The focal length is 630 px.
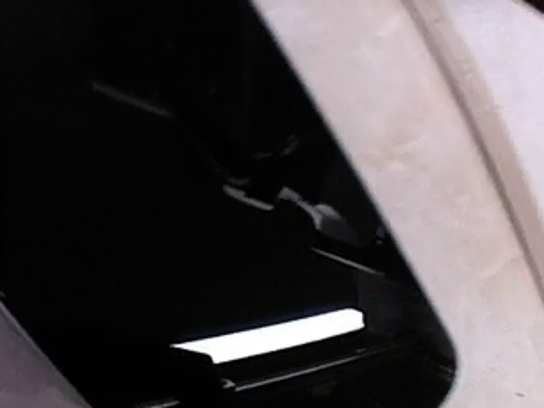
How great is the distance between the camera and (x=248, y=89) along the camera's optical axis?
0.124 m

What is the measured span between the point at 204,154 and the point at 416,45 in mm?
64

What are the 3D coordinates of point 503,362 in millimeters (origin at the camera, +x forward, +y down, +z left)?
(165, 45, -65)

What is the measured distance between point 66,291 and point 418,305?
82mm

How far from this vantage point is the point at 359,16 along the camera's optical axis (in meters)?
0.141

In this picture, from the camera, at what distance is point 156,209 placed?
115 millimetres

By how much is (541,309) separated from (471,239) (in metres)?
0.038

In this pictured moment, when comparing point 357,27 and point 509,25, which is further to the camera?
point 509,25

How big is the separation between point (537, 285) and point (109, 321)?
12.3 centimetres

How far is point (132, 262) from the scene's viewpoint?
0.113 m

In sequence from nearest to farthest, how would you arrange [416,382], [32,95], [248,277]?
[32,95] < [248,277] < [416,382]

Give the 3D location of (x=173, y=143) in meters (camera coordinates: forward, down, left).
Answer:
(0.117, -0.011, 0.018)

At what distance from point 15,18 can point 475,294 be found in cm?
12.8

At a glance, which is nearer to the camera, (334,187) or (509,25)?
(334,187)

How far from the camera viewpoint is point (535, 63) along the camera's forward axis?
0.564 ft

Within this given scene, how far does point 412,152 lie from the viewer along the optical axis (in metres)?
0.148

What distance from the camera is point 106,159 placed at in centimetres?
11.0

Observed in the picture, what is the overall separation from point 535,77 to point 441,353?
8.4 cm

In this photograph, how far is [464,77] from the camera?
0.157 m

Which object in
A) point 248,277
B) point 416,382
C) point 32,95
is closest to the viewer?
point 32,95

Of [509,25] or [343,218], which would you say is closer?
[343,218]

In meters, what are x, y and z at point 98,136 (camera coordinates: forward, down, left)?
(0.110, -0.012, 0.031)

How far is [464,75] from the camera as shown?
0.157 m
